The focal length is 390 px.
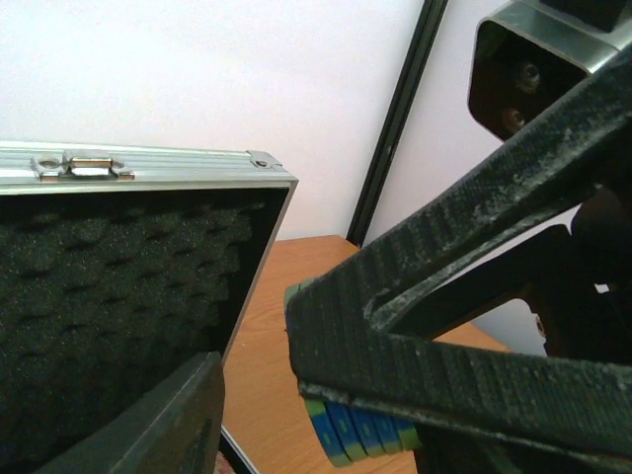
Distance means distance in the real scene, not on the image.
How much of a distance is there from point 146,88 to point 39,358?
14.27 inches

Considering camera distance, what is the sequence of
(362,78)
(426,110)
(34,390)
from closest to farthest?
(34,390), (362,78), (426,110)

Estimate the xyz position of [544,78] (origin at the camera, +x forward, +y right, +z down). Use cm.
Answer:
(10.6, 6.4, -4.5)

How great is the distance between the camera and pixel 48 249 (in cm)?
15.3

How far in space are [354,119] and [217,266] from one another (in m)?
0.54

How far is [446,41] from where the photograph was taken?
687 mm

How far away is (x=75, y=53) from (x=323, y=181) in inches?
16.90

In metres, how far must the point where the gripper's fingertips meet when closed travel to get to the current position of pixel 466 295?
0.04

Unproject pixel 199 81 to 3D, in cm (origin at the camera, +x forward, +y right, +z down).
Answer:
(48.9, -14.3, -20.1)

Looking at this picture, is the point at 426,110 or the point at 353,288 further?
the point at 426,110

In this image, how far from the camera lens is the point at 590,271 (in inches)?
4.00

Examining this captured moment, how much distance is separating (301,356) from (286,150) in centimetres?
59.4

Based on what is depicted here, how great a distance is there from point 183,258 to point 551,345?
17.2cm

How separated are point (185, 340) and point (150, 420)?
20.7 centimetres

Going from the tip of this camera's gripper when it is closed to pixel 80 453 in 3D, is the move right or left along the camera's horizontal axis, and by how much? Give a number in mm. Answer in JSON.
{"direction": "left", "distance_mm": 33}

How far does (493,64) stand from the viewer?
0.387ft

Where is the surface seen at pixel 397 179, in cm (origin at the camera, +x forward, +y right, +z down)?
(78.6, 17.3, -12.2)

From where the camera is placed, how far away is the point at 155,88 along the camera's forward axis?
46.0 cm

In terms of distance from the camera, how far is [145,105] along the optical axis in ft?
1.51

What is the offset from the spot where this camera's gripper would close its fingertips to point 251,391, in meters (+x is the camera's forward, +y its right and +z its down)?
(0.280, -0.060, 0.114)

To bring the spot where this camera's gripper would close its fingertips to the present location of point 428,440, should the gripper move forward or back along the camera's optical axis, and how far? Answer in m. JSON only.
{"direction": "back", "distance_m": 0.029}

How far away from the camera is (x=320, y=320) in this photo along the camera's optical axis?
6.5 centimetres

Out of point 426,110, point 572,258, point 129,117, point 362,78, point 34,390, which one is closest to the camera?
point 572,258

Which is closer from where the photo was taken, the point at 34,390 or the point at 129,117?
the point at 34,390

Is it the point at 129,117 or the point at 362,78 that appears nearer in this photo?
the point at 129,117

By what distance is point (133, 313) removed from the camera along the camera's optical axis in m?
0.21

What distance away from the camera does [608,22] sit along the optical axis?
94 millimetres
